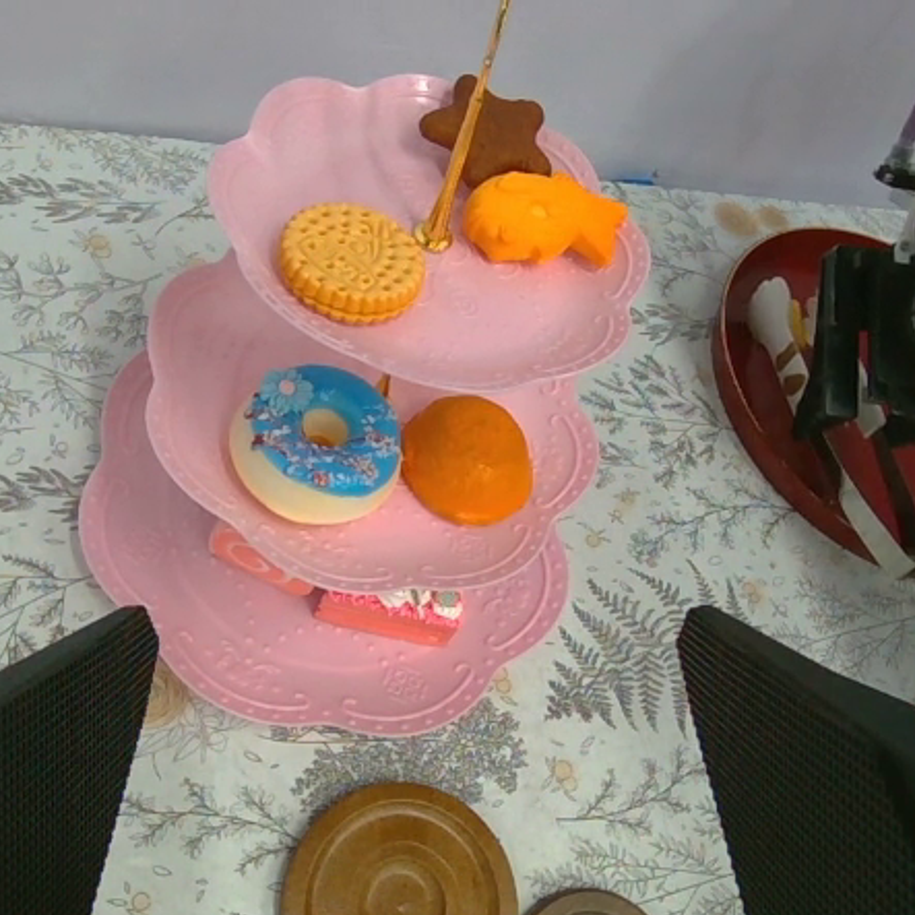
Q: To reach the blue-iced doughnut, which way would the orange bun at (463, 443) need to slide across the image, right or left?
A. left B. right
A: A.
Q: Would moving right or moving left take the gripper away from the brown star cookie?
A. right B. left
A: B.
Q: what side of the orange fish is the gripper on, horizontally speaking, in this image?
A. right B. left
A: B.
